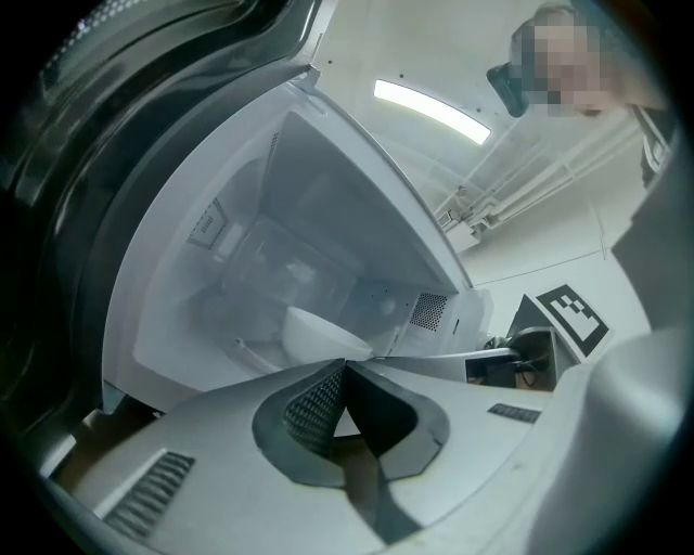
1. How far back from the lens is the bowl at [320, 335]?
13.8 centimeters
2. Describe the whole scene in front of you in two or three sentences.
My gripper is in front of an open microwave with a white bowl inside it. A person with a blurred face is at the upper right, beneath a white ceiling with a lit rectangular light. A black-and-white square marker is visible on the right.
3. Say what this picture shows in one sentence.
A wide-angle view past gripper fingers into an open microwave holding a white bowl, with a person at the upper right.
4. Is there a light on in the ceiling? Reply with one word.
Yes
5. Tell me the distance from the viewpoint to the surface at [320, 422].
7.2 centimeters
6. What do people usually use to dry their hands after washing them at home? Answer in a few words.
A hand towel
